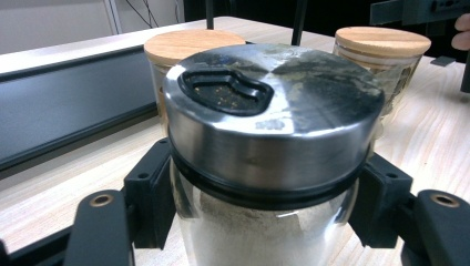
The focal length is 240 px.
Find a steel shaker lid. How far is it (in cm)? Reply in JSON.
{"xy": [275, 104], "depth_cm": 6.4}
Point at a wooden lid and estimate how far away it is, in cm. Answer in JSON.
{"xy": [359, 38], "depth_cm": 23.3}
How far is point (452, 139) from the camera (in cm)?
26.0
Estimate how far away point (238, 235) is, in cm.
7.2
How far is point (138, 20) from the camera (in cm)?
165.4
